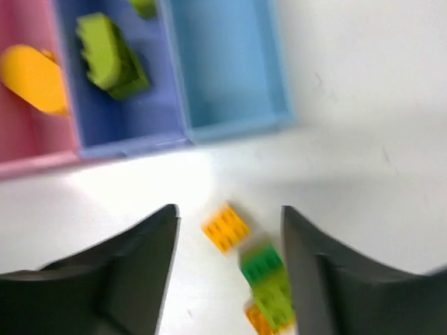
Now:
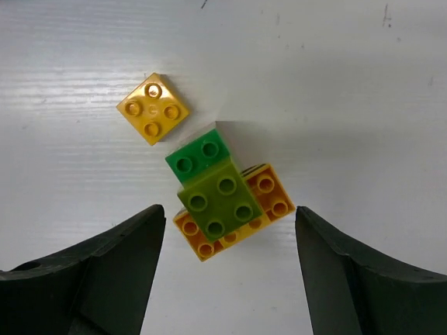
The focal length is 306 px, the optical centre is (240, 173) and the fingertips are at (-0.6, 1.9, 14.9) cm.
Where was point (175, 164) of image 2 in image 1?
[248, 274]
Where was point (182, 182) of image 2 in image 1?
[253, 287]
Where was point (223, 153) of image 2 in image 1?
[279, 265]
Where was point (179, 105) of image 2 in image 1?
[244, 226]
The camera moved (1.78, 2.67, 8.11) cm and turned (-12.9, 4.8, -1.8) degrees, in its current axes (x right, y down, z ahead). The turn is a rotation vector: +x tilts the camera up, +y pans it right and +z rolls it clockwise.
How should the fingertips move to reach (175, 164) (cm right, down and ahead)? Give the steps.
In image 1: (248, 274)
Lens distortion: small
Corrected for the turn = (248, 274) rotated by (12.9, -4.8, 1.8) degrees = (220, 202)
Shift in x = 220 - 175 = 45 px
Pixels from centre = 220 - 240 = -20 px
Depth = (focal length * move right - pixels from centre * move ahead) / shift = (306 * 1.78 - (-20) * 8.11) / 45 = (544.68 - (-162.2)) / 45 = 706.88 / 45 = 15.7 cm
Right of the camera = (x - centre x) * depth / focal length = (175 - 240) * 15.7 / 306 = -3.3 cm
Down from the camera = (y - centre y) * depth / focal length = (164 - 173) * 15.7 / 306 = -0.5 cm
From the fingertips = (right, down, depth) - fingertips = (-3.3, -0.5, 15.7) - (-0.6, 1.9, 14.9) = (-2.7, -2.4, 0.8) cm
Between the fingers? no
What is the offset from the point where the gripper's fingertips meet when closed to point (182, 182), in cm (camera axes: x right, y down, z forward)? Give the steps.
In image 1: (253, 287)
Lens distortion: small
Corrected for the turn = (253, 287) rotated by (12.9, -4.8, 1.8) degrees = (225, 213)
Shift in x = 225 - 182 = 43 px
Pixels from centre = 225 - 240 = -15 px
Depth = (focal length * move right - pixels from centre * move ahead) / shift = (306 * 1.78 - (-15) * 8.11) / 43 = (544.68 - (-121.65)) / 43 = 666.33 / 43 = 15.5 cm
Right of the camera = (x - centre x) * depth / focal length = (182 - 240) * 15.5 / 306 = -2.9 cm
Down from the camera = (y - centre y) * depth / focal length = (182 - 173) * 15.5 / 306 = 0.5 cm
From the fingertips = (right, down, depth) - fingertips = (-2.9, 0.5, 15.5) - (-0.6, 1.9, 14.9) = (-2.3, -1.4, 0.6) cm
Between the fingers? maybe
